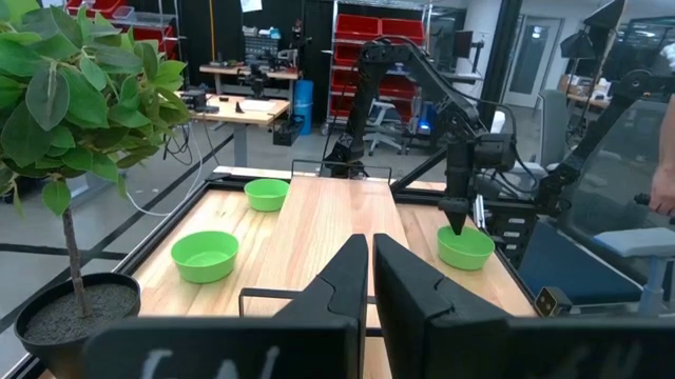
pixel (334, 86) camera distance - 3.72 m.
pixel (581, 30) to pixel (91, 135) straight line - 4.51 m.
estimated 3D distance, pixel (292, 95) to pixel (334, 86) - 0.49 m.
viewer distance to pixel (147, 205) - 2.43 m.
